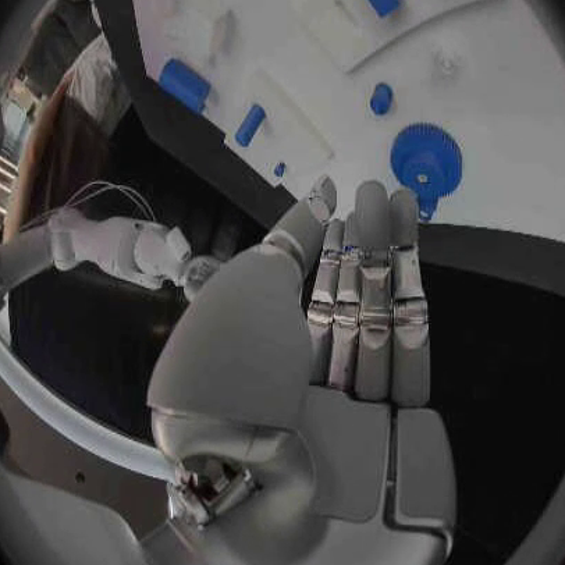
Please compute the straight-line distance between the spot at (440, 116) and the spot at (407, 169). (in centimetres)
~4.7 cm
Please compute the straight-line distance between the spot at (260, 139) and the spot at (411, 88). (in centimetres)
~18.0 cm
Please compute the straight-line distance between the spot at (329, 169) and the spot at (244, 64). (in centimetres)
~14.0 cm
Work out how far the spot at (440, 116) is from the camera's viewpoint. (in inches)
~3.2 in
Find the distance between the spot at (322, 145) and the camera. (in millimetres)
~176 mm
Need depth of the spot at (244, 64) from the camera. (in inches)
~5.1 in
